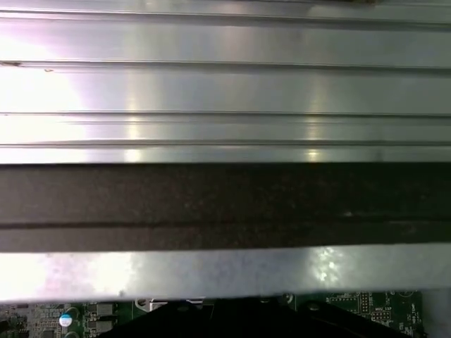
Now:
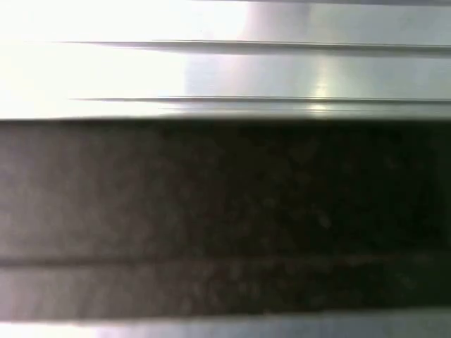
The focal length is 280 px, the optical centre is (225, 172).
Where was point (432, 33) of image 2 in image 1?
[413, 55]
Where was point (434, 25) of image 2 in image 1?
[415, 48]
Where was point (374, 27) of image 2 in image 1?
[361, 50]
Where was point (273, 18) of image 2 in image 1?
[268, 41]
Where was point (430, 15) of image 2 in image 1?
[412, 39]
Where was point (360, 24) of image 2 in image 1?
[348, 46]
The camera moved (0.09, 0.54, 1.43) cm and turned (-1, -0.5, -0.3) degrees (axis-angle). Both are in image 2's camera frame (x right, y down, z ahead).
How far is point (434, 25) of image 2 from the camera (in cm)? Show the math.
Match in image 1: (415, 48)
Lens distortion: small
Corrected for the turn = (415, 48) rotated by (1, 0.5, 0.3) degrees = (421, 42)
Disparity in y = 42 − 25 = 17 px
Pixels from centre = 42 − 172 = -130 px
Depth = (focal length × move down − pixels from centre × move ahead) ÷ disparity = (280 × 0.54 − (-130) × 1.43) ÷ 17 = (151.2 − (-185.9)) ÷ 17 = 337.1 ÷ 17 = 19.8 cm
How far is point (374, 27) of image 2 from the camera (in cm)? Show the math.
Match in image 1: (361, 50)
Lens distortion: small
Corrected for the turn = (361, 50) rotated by (1, 0.5, 0.3) degrees = (366, 44)
Disparity in y = 44 − 27 = 17 px
Pixels from centre = 44 − 172 = -128 px
Depth = (focal length × move down − pixels from centre × move ahead) ÷ disparity = (280 × 0.54 − (-128) × 1.43) ÷ 17 = (151.2 − (-183.04)) ÷ 17 = 334.24 ÷ 17 = 19.7 cm
